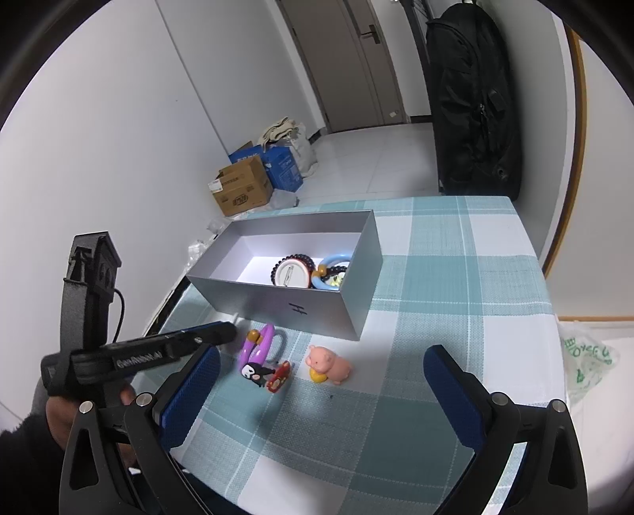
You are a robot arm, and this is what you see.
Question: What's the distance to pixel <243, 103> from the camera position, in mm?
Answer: Depth: 1283 mm.

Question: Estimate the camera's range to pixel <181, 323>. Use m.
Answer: 0.276 m from the camera.

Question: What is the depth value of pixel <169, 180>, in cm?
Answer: Close to 92.9 cm.

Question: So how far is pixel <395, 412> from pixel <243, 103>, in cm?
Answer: Close to 178.7 cm.

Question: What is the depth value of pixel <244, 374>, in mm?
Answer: I'd say 173 mm.

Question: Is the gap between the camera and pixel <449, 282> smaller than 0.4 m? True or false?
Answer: true

